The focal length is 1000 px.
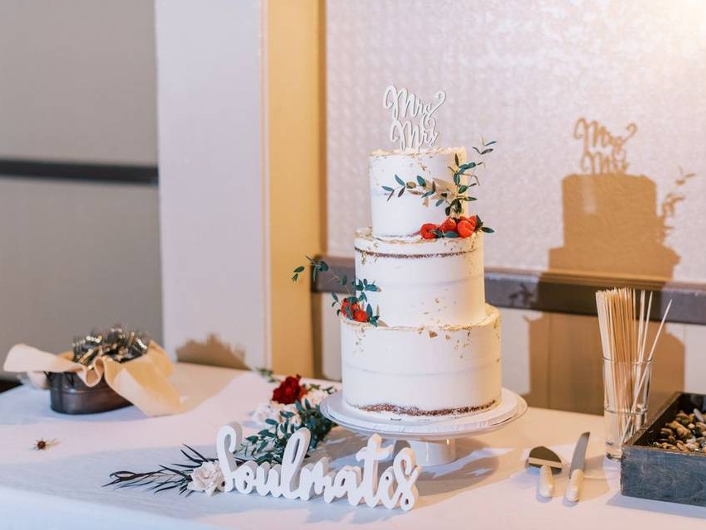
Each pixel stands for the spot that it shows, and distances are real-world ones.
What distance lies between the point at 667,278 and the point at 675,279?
2 centimetres

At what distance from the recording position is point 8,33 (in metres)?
3.18

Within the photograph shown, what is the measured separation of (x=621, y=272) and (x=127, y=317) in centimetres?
171

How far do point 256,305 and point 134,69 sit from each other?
1.22 m

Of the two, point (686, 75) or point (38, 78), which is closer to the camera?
point (686, 75)

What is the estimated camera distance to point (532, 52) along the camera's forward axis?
81.2 inches

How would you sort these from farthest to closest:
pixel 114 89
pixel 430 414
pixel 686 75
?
pixel 114 89
pixel 686 75
pixel 430 414

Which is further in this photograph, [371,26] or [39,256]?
[39,256]

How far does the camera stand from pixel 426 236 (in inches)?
59.0

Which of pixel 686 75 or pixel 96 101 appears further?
pixel 96 101

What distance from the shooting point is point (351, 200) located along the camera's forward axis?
7.50 feet

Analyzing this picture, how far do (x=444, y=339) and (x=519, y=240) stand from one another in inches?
27.2

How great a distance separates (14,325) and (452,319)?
223 centimetres

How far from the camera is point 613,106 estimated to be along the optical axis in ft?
6.55

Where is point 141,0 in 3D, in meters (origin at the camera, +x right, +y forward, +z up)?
(-0.64, 3.01, 0.80)

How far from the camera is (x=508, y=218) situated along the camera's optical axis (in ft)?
6.98

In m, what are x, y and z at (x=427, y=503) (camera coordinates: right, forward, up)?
(0.11, 1.43, -0.34)

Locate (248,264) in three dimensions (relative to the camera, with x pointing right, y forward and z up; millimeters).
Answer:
(-222, 2123, 1)

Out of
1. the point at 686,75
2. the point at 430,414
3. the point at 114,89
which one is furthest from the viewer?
the point at 114,89

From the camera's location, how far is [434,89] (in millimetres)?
2151

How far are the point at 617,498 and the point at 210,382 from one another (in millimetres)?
924

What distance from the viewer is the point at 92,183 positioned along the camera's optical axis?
3138 mm

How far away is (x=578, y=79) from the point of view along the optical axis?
2025 mm
